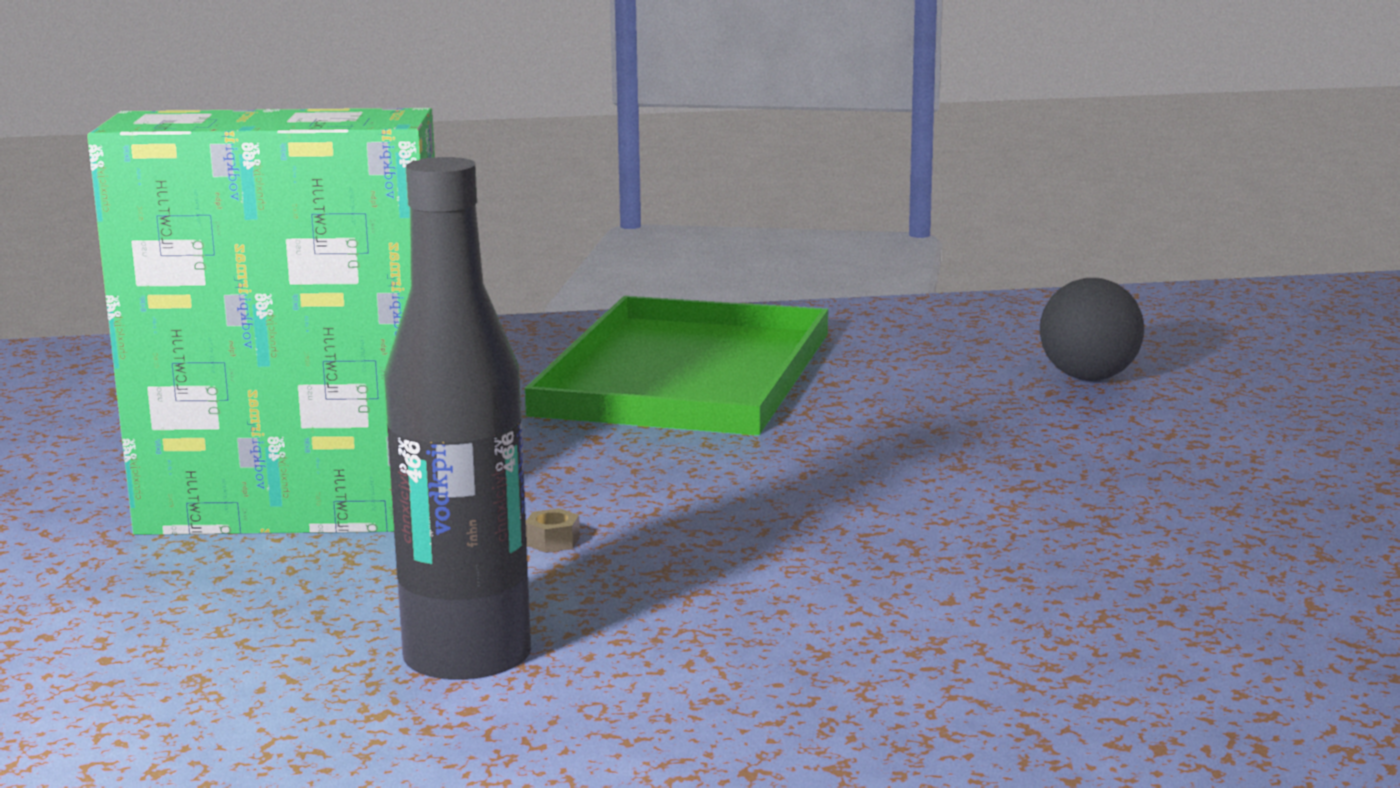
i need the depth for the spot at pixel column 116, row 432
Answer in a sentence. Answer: It's 120.6cm away.
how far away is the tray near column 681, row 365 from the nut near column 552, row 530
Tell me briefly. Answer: roughly 30.6cm
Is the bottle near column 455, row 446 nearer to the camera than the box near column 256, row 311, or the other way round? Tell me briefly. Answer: The bottle, it seems.
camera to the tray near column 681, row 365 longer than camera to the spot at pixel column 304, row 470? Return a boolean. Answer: true
